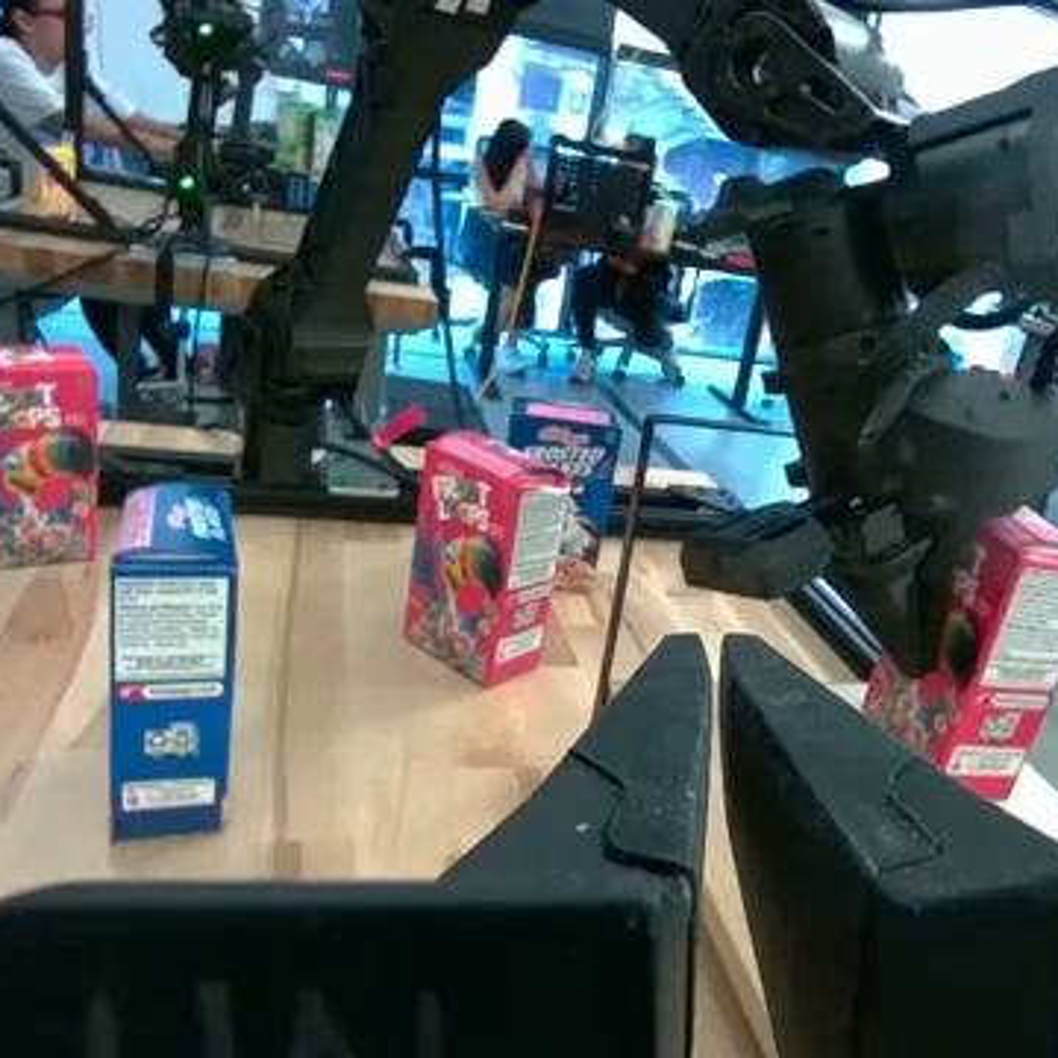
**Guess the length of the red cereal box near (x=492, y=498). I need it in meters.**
About 0.129 meters.

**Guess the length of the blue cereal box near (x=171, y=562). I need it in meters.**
About 0.138 meters.

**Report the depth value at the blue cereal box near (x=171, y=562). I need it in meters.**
It's about 0.337 meters away.

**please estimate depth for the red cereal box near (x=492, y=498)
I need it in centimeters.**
50.2 centimeters, roughly.

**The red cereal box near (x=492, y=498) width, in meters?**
Roughly 0.081 meters.

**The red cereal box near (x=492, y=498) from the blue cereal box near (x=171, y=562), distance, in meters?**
About 0.188 meters apart.

